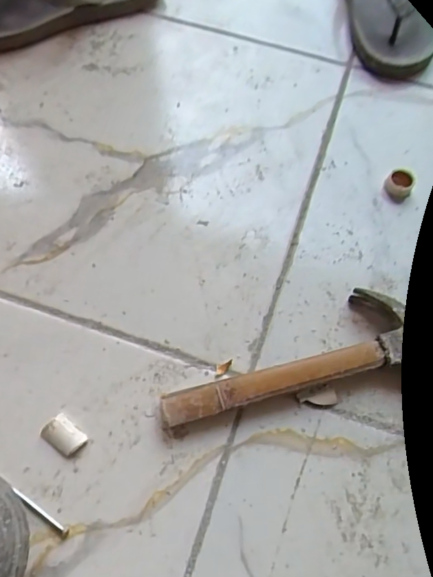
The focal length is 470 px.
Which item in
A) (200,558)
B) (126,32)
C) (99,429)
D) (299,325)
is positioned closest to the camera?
(200,558)

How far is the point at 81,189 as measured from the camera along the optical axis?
18.33 inches

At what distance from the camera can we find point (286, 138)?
19.50 inches

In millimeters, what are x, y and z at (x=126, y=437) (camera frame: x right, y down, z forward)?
(-69, 115, 364)

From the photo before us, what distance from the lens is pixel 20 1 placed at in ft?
1.724

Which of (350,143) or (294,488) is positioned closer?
(294,488)

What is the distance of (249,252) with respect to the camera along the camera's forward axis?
1.425 ft

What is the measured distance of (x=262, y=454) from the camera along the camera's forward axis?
0.362 m

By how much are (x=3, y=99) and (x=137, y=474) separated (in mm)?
419

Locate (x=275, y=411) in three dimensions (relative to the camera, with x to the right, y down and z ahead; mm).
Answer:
(47, 98, 376)

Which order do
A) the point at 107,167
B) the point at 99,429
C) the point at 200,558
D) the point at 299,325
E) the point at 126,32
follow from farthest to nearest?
1. the point at 126,32
2. the point at 107,167
3. the point at 299,325
4. the point at 99,429
5. the point at 200,558

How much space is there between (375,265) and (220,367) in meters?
0.172

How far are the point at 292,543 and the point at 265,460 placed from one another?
0.058 meters

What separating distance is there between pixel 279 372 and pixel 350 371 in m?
0.056

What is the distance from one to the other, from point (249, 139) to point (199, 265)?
15.6 centimetres

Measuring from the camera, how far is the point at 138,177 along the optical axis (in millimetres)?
471

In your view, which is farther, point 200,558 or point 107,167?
point 107,167

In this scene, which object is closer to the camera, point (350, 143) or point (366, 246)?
point (366, 246)

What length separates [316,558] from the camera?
13.02 inches

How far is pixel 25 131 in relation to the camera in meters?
0.496

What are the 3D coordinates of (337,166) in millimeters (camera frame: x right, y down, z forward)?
(124, -124, 483)

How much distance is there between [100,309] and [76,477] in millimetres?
136

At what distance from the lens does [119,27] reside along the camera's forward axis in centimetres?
56.3
